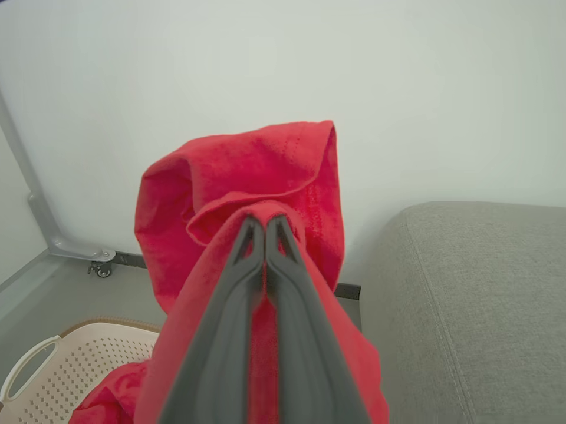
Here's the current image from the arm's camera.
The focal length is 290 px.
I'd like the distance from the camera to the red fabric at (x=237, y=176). roughly 4.9 in
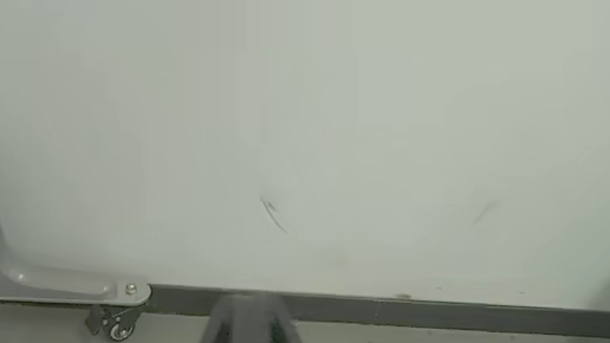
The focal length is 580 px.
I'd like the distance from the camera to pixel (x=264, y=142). roughly 25.7 in
